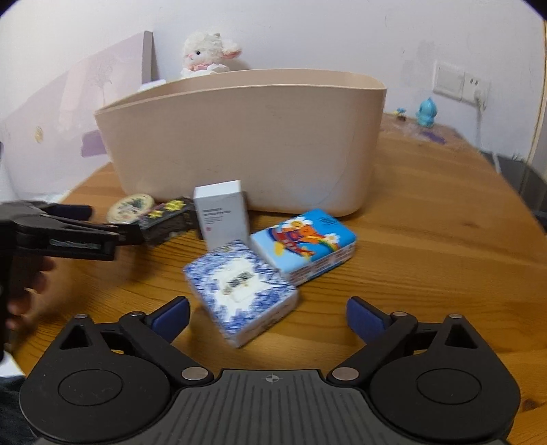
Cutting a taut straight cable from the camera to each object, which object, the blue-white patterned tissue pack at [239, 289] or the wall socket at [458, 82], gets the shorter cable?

The blue-white patterned tissue pack.

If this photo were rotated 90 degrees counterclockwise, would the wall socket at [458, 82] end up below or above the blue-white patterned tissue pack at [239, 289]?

Above.

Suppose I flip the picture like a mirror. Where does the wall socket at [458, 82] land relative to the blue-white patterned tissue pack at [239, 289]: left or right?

Left.

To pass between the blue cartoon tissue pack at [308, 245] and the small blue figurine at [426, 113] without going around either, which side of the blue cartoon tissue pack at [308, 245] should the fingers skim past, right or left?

Right.

